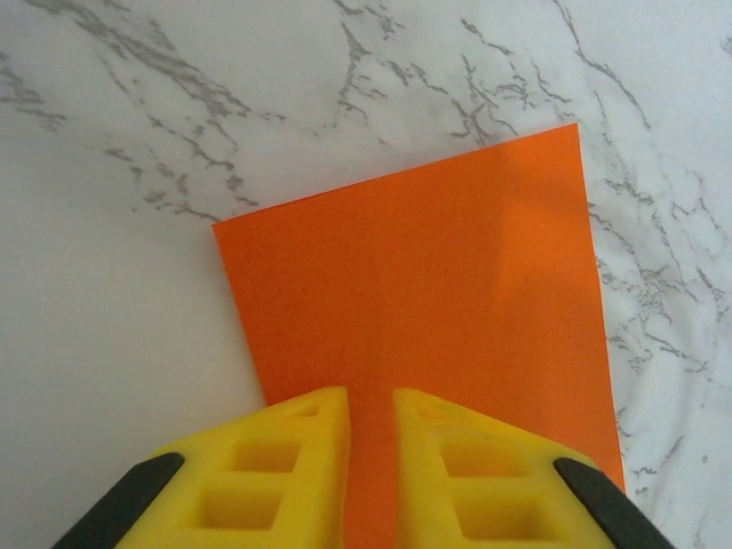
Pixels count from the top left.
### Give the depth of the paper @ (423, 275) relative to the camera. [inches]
3.8 inches

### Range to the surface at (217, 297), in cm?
8.0 centimetres

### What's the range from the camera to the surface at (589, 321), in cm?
12.8 centimetres

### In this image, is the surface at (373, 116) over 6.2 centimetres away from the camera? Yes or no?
Yes

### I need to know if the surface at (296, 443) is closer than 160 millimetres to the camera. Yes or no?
Yes

